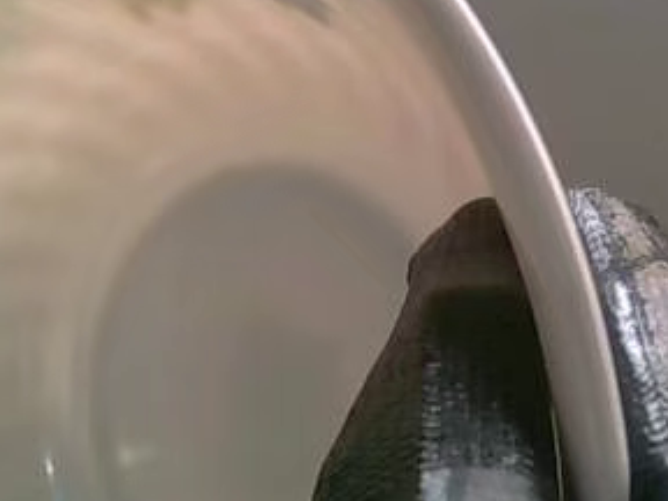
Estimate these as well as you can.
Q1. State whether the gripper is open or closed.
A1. The gripper is closed on a thin edge.

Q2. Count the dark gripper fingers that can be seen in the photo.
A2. Two fingers

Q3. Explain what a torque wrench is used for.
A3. A torque wrench is used to tighten a bolt or nut to a set torque.

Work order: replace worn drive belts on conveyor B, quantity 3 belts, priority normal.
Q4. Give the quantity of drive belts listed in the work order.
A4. 3 belts

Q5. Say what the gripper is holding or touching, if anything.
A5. The gripper has the rim of a pale, shiny bowl between its fingers.

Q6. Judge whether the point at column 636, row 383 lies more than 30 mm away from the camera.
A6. Yes

